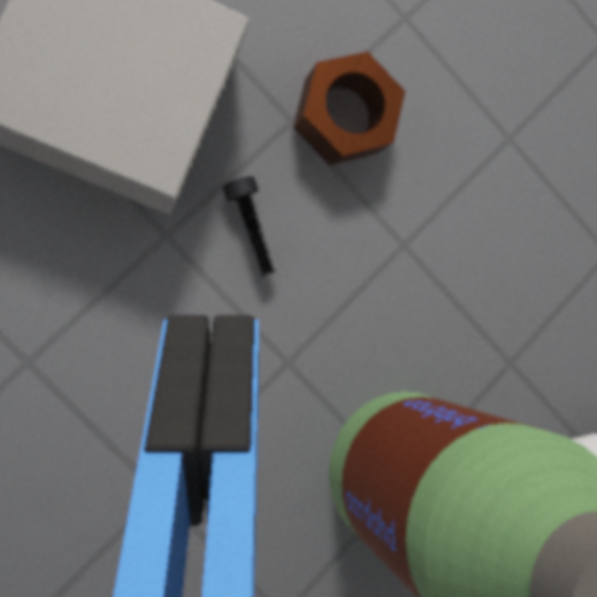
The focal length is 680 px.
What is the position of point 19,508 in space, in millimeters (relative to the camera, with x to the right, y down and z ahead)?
(-87, 65, 213)

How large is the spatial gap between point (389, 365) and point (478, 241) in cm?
5.7

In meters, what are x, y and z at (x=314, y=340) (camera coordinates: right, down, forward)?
(0.006, 0.015, 0.236)

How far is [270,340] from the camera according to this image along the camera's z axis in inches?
9.14

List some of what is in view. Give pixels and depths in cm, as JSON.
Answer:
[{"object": "bottle", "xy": [519, 543], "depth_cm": 14.3}, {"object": "bolt", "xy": [249, 217], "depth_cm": 22.3}, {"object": "nut", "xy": [373, 96], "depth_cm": 23.3}, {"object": "block", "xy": [104, 69], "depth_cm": 18.9}]

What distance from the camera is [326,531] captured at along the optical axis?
236 millimetres

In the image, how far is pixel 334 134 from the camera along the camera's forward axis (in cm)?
22.1

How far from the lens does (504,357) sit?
252 millimetres

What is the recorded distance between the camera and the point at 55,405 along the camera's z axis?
0.216 m

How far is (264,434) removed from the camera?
0.759 ft

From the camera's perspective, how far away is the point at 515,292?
25.4cm

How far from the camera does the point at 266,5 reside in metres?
0.234
